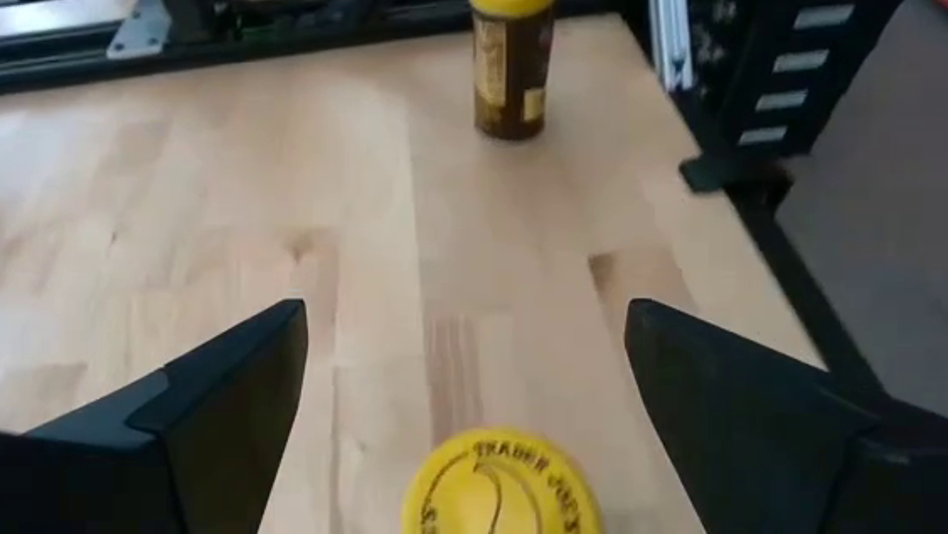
In the plane at right angles to the fingers, the tool must move to align with the yellow lid by 0.01 m to the right and 0.05 m down.
